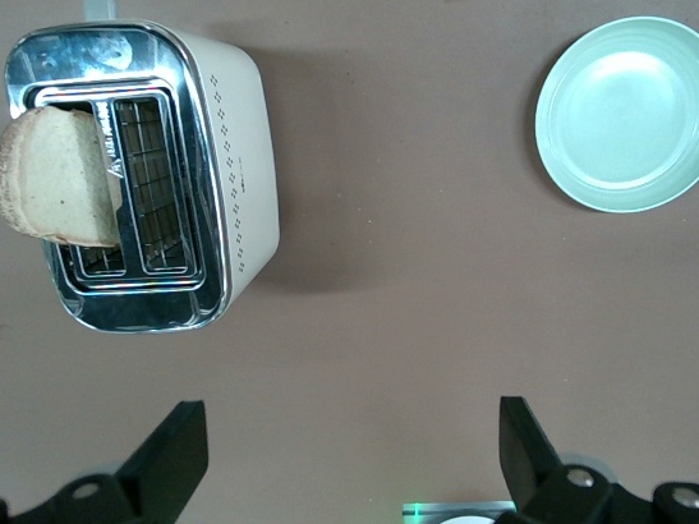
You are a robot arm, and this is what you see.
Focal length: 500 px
Q: what sideways move puts the gripper in line with the toaster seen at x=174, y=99? Use centimeters.
A: 14.9 centimetres left
Q: The toaster: still ahead of the fingertips after they advance 42 centimetres in the direction they face? Yes or no?
A: no
Q: Would you need to slide right to line up with the slice? Yes or no?
A: no
Q: What's the vertical misalignment between the gripper heading and the toaster, seen in the wrist cam? Use centimeters.
A: 13.6 centimetres up
Q: From the fingertips, how far forward (along the gripper axis) is the slice? Use centimeters.
A: 20.1 centimetres
